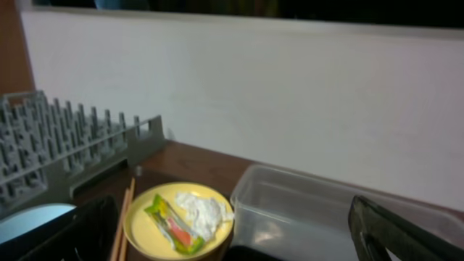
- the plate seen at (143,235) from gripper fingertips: 0.348 m
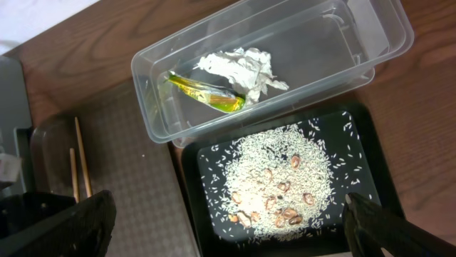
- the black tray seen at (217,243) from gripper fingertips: 0.313 m
